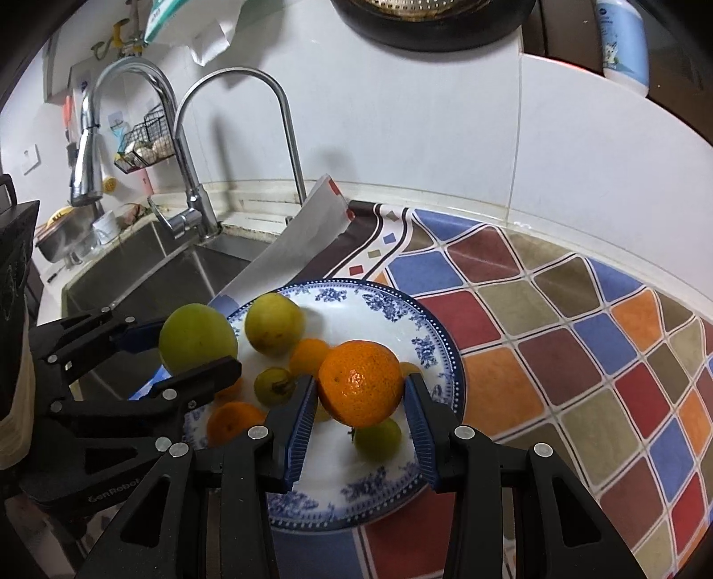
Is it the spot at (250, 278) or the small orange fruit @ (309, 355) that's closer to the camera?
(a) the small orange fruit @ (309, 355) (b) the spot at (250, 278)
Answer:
a
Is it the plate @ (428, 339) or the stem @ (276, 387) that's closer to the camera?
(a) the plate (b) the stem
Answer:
b
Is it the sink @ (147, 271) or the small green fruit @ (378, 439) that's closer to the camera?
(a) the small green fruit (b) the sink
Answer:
a
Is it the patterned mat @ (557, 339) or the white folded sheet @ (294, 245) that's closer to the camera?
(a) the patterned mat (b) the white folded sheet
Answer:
a
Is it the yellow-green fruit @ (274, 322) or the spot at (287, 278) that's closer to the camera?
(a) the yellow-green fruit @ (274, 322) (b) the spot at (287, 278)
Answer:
a
